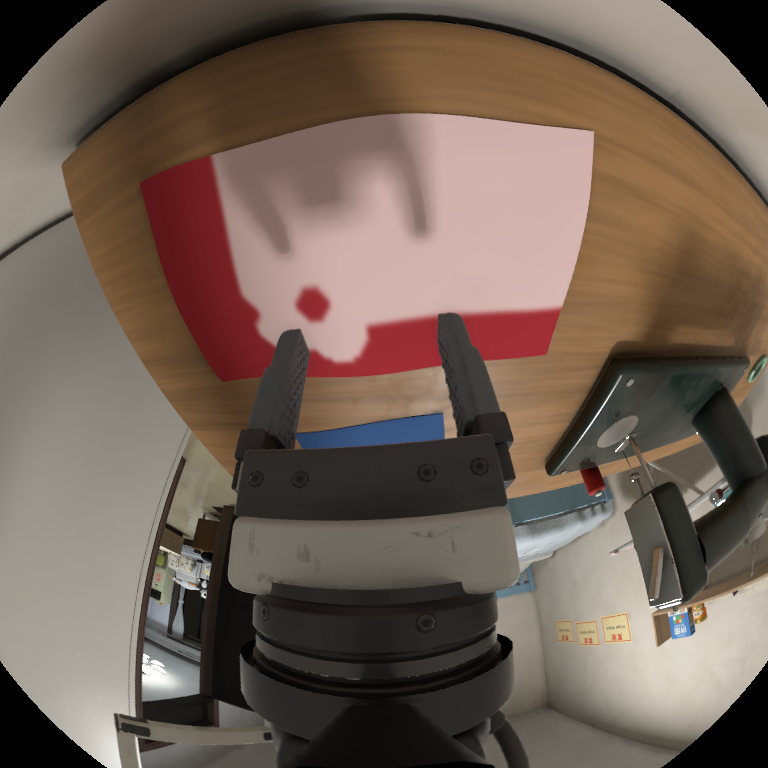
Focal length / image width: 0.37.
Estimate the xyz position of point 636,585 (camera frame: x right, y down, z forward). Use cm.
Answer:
(184.9, 147.5, 111.1)

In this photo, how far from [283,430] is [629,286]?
0.24 m

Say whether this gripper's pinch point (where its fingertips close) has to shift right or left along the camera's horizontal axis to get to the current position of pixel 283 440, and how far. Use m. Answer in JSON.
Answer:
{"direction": "left", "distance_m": 0.029}

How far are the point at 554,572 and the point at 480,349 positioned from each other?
3.53 metres

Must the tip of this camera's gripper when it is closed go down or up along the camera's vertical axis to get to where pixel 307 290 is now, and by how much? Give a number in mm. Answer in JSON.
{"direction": "up", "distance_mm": 32}

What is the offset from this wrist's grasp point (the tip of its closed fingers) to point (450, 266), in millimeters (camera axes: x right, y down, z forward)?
(44, -43, 20)

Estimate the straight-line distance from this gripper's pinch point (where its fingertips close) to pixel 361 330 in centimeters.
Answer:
5.2

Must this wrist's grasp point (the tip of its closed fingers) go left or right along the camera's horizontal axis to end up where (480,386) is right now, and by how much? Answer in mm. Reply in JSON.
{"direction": "right", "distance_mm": 39}

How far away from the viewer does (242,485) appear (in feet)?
0.22

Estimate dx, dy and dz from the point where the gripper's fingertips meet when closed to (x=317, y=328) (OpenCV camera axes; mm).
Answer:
(-36, -12, 48)

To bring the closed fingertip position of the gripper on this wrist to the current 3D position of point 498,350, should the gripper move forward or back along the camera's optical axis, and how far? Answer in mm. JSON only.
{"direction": "forward", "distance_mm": 63}

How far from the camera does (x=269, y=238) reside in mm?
132

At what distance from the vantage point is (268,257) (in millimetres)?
140

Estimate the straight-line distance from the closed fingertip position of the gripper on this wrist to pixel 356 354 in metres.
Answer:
0.06

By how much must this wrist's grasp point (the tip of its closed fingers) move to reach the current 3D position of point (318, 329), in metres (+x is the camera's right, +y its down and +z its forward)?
(-0.035, -0.012, 0.048)

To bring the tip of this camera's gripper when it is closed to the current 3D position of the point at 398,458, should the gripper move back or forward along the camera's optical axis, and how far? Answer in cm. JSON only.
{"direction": "back", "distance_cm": 6.0}

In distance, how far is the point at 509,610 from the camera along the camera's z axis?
2.55 meters

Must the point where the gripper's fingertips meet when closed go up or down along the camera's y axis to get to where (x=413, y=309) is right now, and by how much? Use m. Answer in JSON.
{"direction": "up", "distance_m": 0.022}

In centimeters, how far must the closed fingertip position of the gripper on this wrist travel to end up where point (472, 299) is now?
7.5

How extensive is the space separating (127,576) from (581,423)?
76.6cm
